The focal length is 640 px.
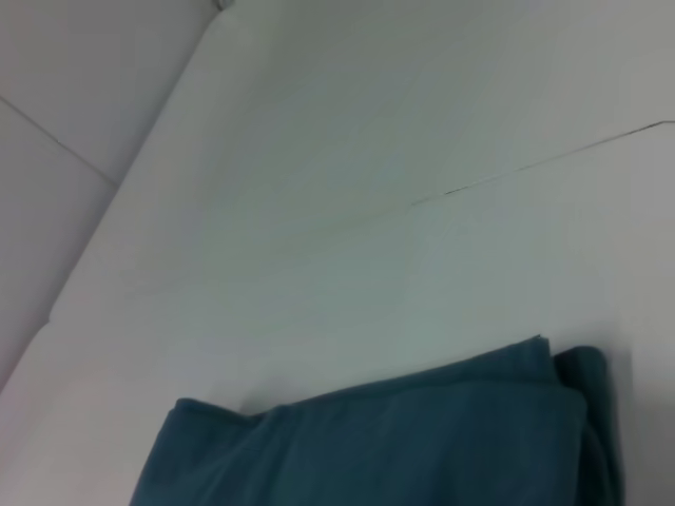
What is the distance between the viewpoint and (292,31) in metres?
0.77

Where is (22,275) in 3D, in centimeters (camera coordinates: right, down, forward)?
(-40.0, 2.5, 80.5)

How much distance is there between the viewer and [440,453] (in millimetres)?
281

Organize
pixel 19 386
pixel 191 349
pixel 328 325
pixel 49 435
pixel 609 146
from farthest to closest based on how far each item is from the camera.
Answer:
pixel 19 386, pixel 49 435, pixel 191 349, pixel 328 325, pixel 609 146

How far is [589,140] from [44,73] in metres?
0.76

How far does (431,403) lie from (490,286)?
0.07 metres

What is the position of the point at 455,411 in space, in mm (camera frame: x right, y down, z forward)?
(51, 71, 292)

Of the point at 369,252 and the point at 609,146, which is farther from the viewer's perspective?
the point at 369,252

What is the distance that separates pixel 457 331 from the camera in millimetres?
326

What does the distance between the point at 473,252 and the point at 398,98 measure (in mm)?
200

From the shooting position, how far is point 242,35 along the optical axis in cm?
90.8

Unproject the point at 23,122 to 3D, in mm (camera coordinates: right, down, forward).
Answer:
(-410, -171, 828)

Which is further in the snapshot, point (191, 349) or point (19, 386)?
point (19, 386)

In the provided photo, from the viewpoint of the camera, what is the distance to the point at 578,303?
0.29 meters

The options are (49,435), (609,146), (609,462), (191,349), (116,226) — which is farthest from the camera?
(116,226)

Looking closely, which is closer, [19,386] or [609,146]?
[609,146]

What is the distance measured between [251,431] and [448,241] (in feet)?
0.53

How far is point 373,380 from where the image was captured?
345 mm

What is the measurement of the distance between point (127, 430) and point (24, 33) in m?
0.60

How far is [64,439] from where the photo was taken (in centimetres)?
56.3

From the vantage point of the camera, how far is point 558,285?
30.1cm

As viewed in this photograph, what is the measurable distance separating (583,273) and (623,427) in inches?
3.01

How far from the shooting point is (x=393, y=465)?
296mm
